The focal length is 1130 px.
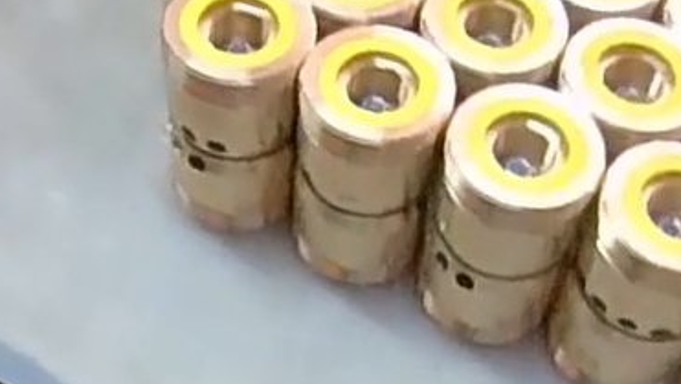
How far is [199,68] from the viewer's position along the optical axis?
300 mm

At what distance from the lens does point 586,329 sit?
30.8cm

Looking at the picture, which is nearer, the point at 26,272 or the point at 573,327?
the point at 573,327

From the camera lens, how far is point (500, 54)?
310 mm

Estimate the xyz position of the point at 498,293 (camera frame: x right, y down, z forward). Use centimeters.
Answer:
(4.4, 2.8, 31.2)

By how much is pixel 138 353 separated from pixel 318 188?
0.072m

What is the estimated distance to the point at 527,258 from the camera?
29.8 centimetres

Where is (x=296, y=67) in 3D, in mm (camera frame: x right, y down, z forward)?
(-12, -33, 303)

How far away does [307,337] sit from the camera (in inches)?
13.04

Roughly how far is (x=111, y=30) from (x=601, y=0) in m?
0.174

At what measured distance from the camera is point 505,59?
308mm

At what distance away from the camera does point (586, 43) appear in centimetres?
31.2

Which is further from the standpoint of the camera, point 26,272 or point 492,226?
point 26,272

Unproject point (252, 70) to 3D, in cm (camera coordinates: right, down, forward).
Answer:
(-2.3, -3.2, 29.9)

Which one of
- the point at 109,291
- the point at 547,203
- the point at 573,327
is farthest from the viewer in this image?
the point at 109,291

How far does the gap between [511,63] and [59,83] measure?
0.163 meters

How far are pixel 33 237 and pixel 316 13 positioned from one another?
115 mm

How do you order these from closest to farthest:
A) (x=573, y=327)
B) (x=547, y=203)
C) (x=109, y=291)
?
(x=547, y=203), (x=573, y=327), (x=109, y=291)

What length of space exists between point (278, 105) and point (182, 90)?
0.026m

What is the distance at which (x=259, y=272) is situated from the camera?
346 mm

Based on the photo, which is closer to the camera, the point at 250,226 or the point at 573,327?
the point at 573,327

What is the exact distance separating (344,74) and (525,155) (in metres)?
0.053

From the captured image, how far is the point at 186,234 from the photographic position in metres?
0.353
